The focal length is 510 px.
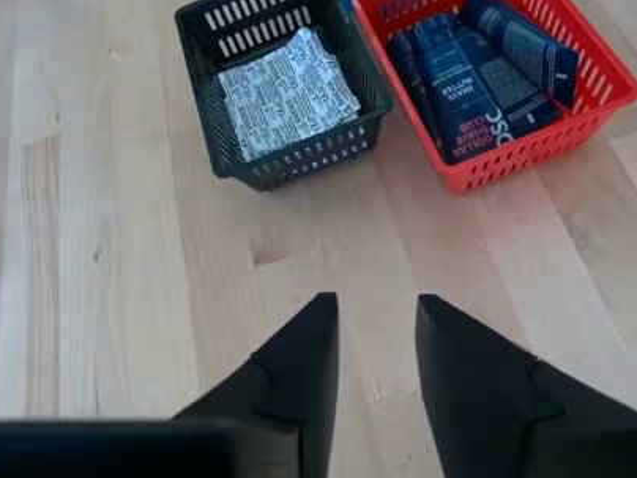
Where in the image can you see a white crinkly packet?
(290, 93)

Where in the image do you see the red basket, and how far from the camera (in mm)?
(510, 59), 322 mm

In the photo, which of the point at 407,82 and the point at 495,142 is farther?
the point at 407,82

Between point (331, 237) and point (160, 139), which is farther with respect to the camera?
point (160, 139)

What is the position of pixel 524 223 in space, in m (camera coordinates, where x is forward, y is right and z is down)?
(0.300, 0.123, -0.009)

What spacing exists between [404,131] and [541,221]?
0.11m

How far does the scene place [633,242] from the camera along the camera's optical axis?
28.1 centimetres

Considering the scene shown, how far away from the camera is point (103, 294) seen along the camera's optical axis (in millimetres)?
350

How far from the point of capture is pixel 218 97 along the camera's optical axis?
35.4cm

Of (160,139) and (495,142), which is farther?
(160,139)

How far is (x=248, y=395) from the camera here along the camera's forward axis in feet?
0.21

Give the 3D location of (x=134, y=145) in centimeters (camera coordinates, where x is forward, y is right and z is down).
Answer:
(39.7, -14.2, -7.2)

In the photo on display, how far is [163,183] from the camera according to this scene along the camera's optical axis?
1.233 feet

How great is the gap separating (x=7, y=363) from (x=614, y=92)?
41.0 cm

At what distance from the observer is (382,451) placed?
0.883 feet

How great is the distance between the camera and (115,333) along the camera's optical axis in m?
0.34

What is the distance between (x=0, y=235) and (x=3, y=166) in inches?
2.60

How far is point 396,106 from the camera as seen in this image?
35.4 cm

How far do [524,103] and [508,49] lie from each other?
0.04 meters
